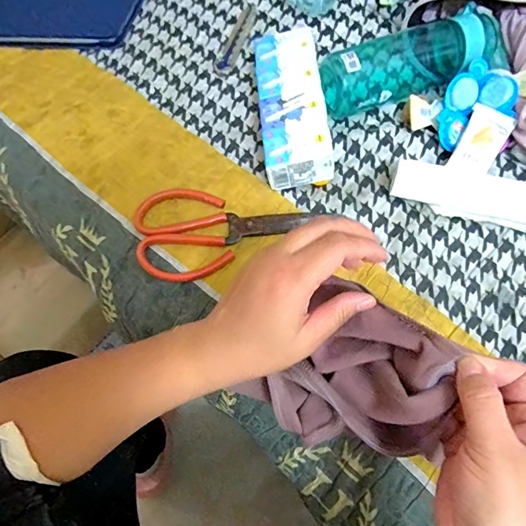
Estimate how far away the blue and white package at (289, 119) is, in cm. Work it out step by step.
Endpoints: (282, 32), (303, 187)
Real size ≈ 18.4 cm
Size in pixels = sqrt((303 - 282)^2 + (187 - 32)^2) = 156 px
Focal length ≈ 400 px
Depth = focal length * real size / size in pixels = 400 * 18.4 / 156 = 47.2 cm
